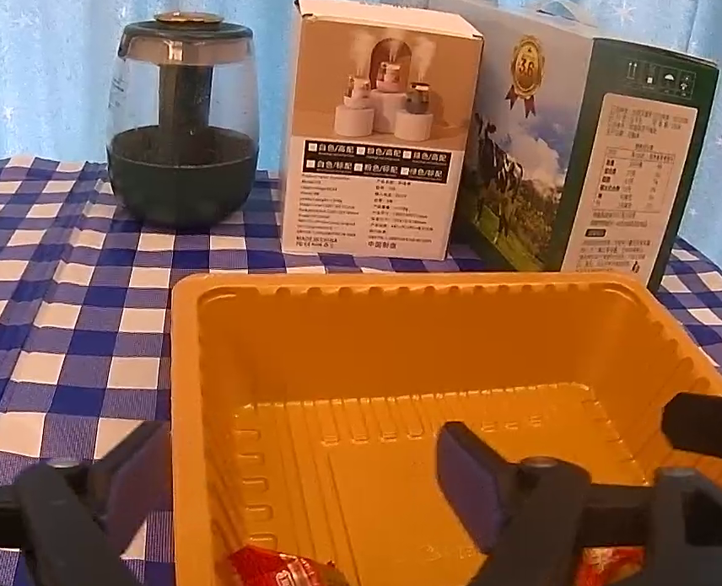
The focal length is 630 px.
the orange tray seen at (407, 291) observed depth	32.4 centimeters
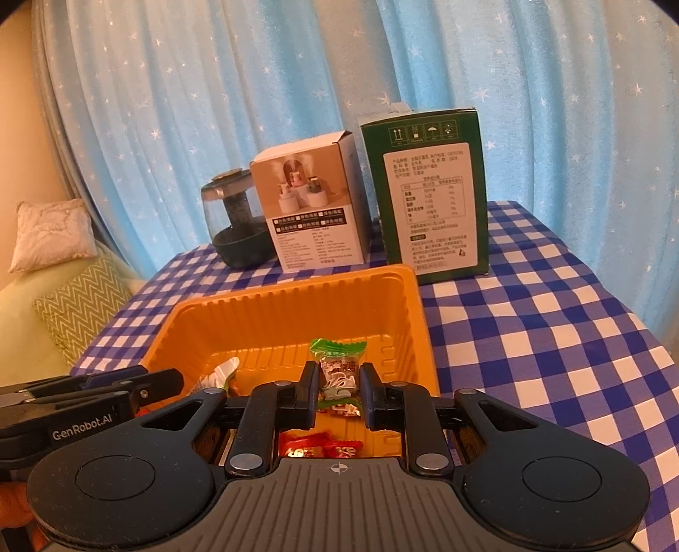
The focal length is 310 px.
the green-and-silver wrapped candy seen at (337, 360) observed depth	13.8 centimeters
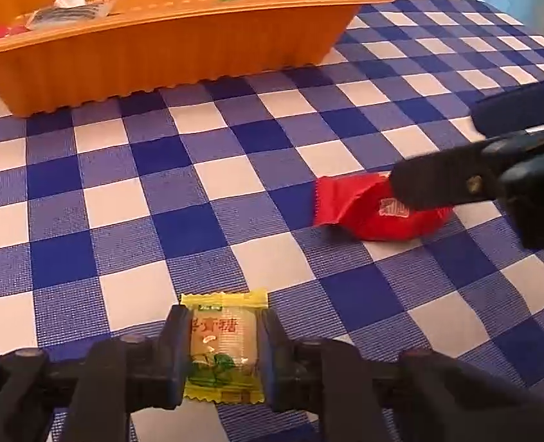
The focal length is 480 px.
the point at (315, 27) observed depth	28.7 centimeters
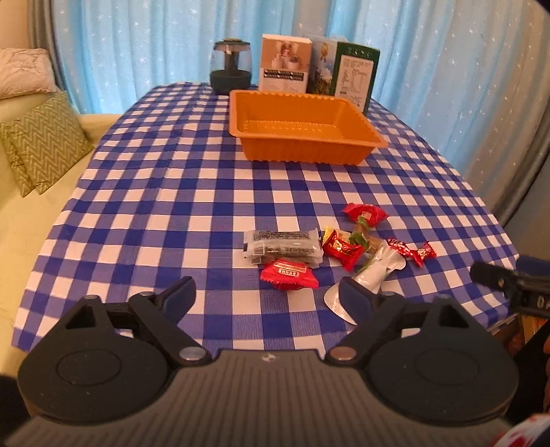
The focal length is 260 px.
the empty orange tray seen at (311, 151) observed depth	41.8 centimeters
